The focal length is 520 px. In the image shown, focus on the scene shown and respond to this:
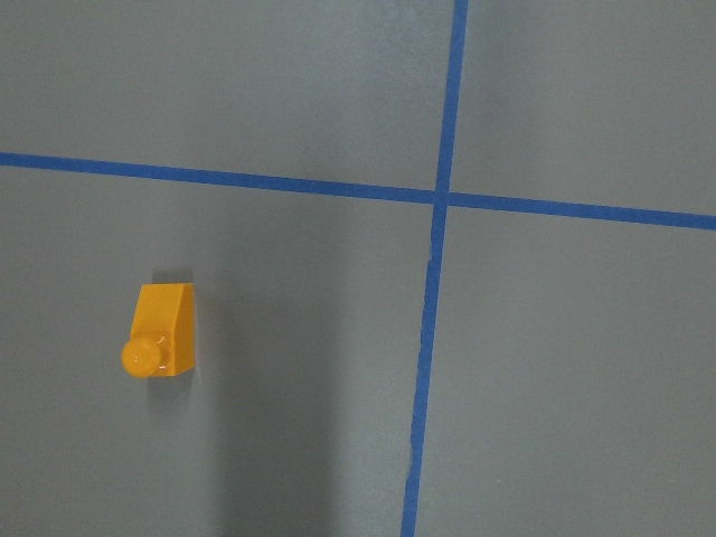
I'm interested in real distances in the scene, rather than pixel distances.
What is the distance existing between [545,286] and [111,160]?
336mm

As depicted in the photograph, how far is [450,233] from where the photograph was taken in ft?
1.241

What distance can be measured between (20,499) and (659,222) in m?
0.518

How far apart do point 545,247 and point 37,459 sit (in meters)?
0.412

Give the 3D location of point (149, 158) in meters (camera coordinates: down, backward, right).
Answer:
(-0.082, -0.390, -0.158)

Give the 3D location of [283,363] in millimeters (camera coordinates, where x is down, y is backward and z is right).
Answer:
(71, -383, -56)

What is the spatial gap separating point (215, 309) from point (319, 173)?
0.127 metres

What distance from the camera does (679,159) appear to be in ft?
1.217

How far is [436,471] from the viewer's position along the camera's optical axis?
0.377 metres

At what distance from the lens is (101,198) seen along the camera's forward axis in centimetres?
39.1

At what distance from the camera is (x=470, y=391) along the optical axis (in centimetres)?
37.7

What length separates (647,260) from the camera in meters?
0.371

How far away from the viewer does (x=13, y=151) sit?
39.5cm

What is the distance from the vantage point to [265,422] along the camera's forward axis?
383mm

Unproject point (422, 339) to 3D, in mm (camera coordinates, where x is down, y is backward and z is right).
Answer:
(53, -379, 46)

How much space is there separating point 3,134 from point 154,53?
5.23 inches

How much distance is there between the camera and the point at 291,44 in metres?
0.385

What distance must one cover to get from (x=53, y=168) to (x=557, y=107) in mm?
379
